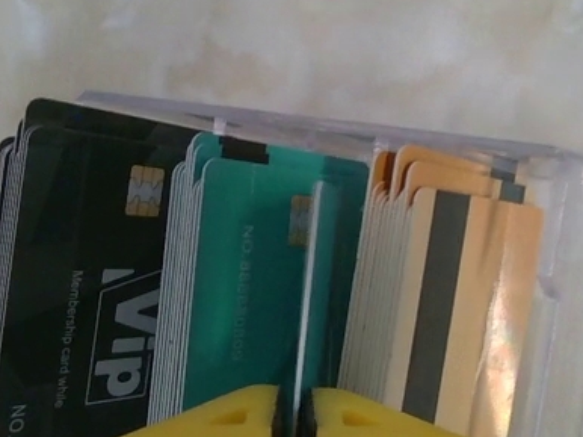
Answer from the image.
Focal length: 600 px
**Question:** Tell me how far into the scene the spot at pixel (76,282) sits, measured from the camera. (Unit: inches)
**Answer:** That's 4.8 in.

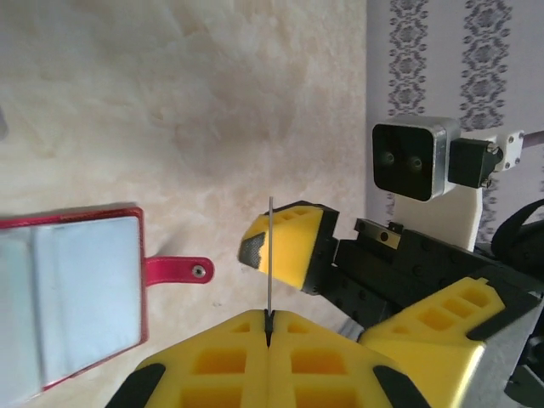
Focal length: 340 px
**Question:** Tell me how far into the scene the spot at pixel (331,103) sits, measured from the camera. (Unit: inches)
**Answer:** That's 21.1 in.

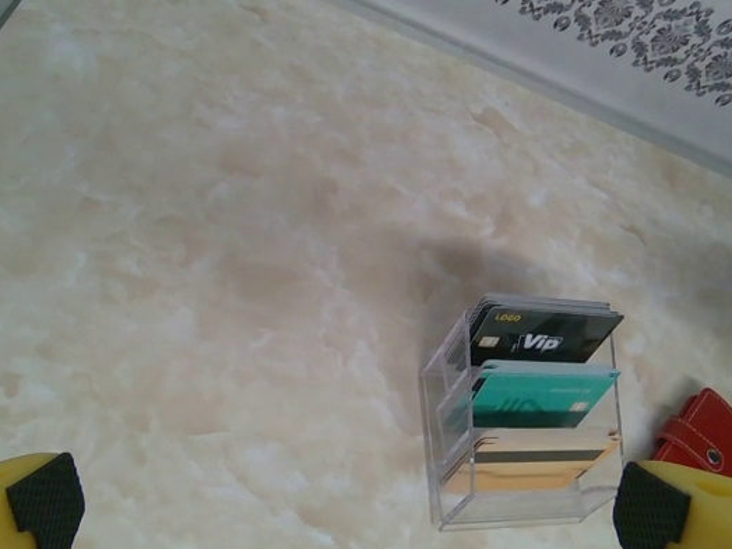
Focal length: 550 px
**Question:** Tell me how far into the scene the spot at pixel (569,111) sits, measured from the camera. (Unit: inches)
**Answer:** That's 20.4 in.

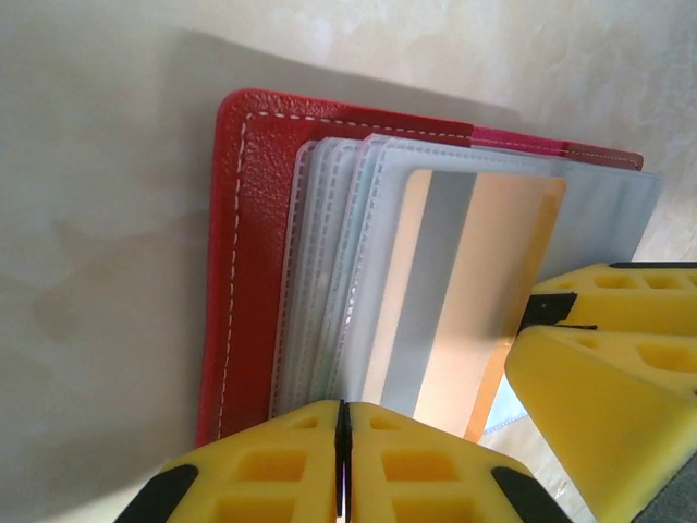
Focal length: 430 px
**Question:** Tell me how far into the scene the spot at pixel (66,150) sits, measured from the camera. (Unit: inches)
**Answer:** That's 2.3 in.

